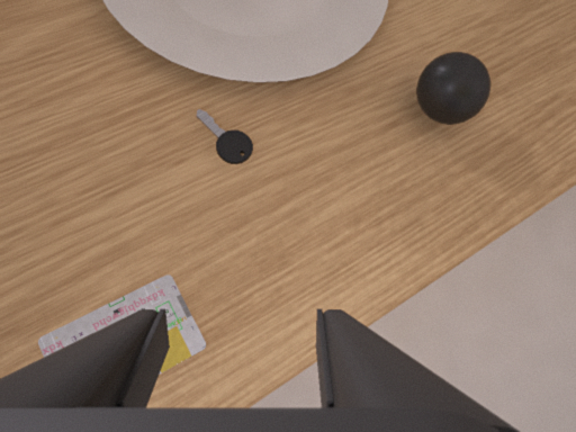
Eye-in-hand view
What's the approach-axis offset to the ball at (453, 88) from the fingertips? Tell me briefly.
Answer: The axial distance from the jaws to the ball at (453, 88) is 263 mm.
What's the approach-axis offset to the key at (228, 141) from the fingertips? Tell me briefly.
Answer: The axial distance from the jaws to the key at (228, 141) is 253 mm.
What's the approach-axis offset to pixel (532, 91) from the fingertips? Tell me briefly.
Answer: The axial distance from the jaws to pixel (532, 91) is 341 mm.
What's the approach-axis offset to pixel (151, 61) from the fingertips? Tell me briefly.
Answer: The axial distance from the jaws to pixel (151, 61) is 294 mm.
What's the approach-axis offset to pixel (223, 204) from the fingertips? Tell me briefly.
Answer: The axial distance from the jaws to pixel (223, 204) is 222 mm.
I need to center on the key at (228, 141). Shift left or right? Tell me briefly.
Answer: Compared with the jaws, the key at (228, 141) is off to the left.
